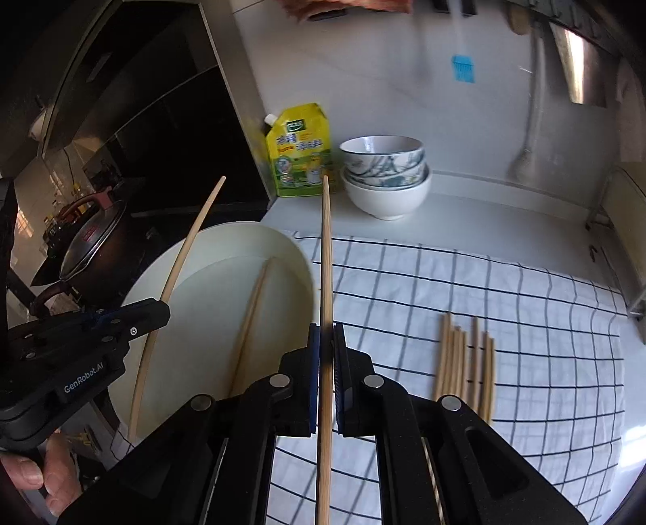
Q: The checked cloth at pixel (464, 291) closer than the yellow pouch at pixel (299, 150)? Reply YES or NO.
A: YES
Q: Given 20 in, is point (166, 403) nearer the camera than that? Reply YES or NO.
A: YES
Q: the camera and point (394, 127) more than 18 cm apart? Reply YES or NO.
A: YES
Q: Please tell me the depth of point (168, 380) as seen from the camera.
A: roughly 24.1 cm
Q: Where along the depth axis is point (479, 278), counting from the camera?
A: roughly 26.3 cm
